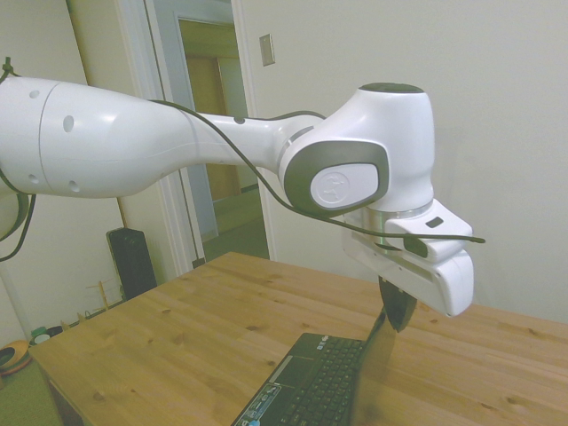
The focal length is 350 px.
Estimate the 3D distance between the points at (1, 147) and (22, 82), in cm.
6.3
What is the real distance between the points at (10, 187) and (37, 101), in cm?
8.5
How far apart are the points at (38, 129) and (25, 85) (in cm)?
4.4
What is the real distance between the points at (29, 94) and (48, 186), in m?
0.080
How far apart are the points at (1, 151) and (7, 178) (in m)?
0.028
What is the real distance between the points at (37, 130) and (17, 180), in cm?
5.3
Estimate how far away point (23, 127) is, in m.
0.285
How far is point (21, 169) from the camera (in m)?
0.297
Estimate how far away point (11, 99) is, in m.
0.288
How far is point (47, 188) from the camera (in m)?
0.316
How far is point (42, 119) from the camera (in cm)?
29.5
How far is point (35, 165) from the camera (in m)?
0.295
